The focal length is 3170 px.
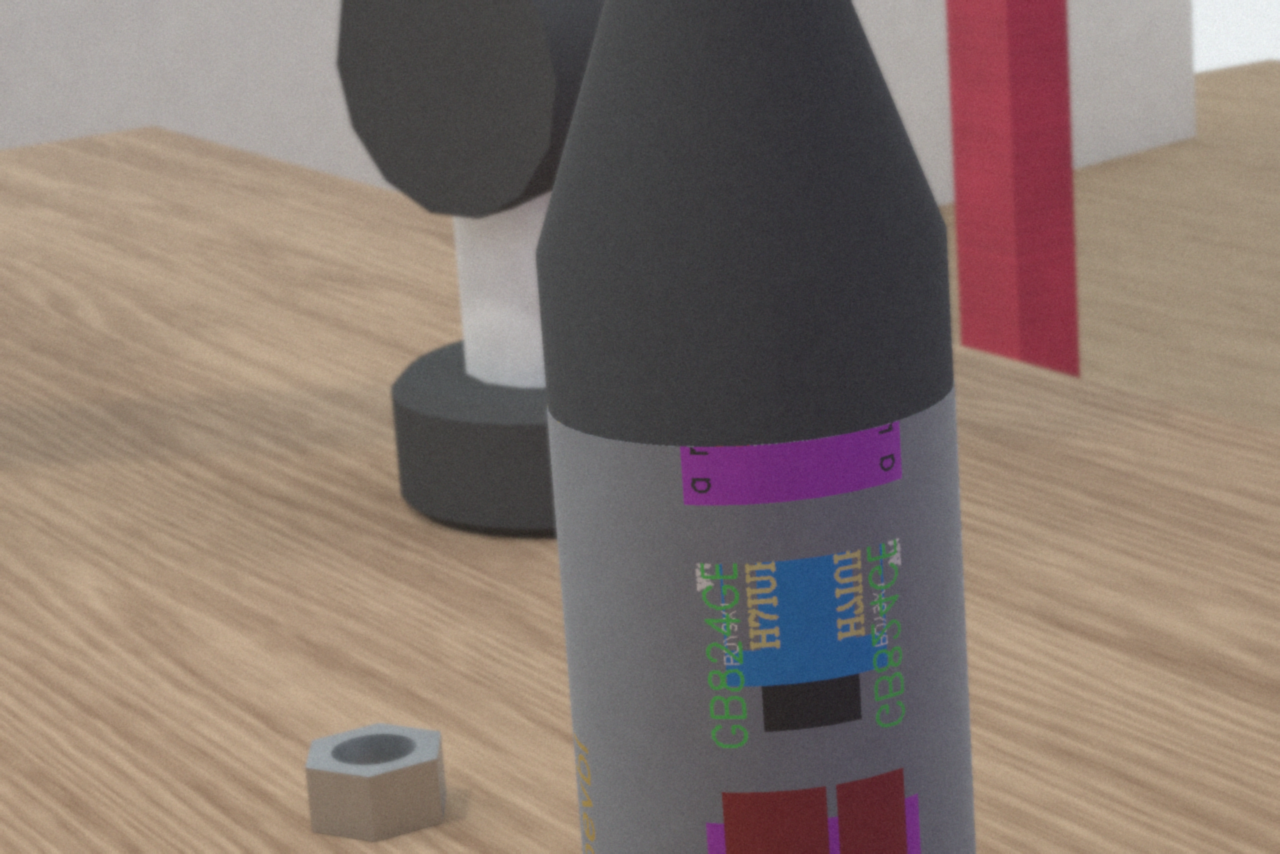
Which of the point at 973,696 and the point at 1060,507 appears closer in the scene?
the point at 973,696

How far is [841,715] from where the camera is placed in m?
0.450

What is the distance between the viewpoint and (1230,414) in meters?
4.056

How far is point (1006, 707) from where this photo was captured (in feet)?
2.158

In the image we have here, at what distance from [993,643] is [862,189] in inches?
10.79

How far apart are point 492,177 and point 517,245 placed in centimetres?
2.5

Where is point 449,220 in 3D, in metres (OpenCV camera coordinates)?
(-0.072, -0.078, 1.201)

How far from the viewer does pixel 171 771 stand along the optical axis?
656mm

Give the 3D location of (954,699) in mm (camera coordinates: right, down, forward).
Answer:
(46, 40, 466)

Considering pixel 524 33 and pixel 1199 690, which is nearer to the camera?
pixel 1199 690

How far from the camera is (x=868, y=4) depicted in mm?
5274

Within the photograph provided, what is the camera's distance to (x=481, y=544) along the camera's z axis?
795 mm

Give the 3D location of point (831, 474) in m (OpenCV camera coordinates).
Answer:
(0.027, 0.007, 0.441)

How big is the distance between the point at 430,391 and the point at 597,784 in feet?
1.138

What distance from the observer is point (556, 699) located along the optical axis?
681 millimetres

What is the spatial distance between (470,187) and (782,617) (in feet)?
1.155

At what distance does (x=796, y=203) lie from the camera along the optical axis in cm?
43.4

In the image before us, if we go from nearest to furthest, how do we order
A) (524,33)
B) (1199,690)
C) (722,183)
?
(722,183)
(1199,690)
(524,33)

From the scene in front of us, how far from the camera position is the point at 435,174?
787 millimetres

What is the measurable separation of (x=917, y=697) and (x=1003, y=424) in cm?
41.8

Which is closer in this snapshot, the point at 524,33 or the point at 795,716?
the point at 795,716

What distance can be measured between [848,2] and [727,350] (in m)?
0.054

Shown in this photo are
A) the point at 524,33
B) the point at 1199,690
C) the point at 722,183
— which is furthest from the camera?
the point at 524,33
